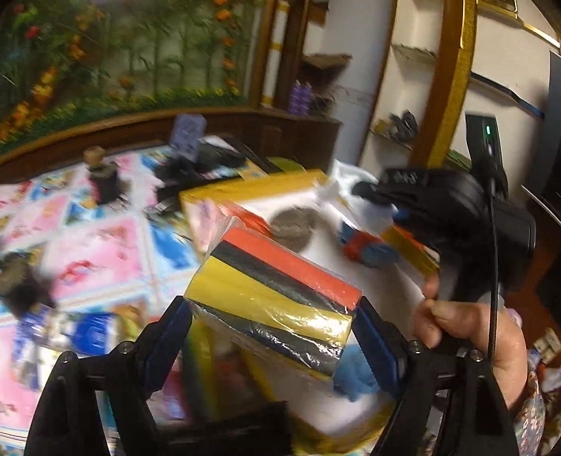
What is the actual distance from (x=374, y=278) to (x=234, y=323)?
0.715 ft

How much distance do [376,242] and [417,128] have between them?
1.101m

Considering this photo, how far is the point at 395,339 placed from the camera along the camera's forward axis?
76mm

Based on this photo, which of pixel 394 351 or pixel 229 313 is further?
pixel 229 313

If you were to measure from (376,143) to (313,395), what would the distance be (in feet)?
4.252

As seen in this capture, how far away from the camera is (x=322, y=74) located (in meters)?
1.375

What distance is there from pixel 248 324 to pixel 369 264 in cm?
21.6

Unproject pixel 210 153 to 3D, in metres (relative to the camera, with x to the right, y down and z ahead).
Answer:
(-0.142, -0.153, 0.446)

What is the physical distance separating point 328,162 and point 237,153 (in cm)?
134.1

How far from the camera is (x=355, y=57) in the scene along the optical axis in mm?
1234

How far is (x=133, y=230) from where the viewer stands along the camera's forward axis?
0.277 metres

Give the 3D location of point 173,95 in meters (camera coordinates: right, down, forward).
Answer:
(-0.585, -0.746, 1.052)

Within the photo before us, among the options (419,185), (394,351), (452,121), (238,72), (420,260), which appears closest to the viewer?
(394,351)

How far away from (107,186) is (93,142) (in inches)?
37.09

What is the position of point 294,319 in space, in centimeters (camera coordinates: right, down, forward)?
(0.6, 4.1, 9.8)

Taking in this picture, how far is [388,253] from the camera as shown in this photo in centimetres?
25.4

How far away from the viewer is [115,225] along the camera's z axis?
275 millimetres

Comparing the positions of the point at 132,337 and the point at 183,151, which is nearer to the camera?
the point at 132,337

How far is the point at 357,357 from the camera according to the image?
0.470 feet

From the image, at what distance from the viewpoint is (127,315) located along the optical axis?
0.180 m

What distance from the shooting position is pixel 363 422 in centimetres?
13.3

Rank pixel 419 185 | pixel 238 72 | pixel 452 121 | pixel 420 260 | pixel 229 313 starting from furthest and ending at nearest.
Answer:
pixel 238 72, pixel 452 121, pixel 420 260, pixel 419 185, pixel 229 313

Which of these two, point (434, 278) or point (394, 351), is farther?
point (434, 278)
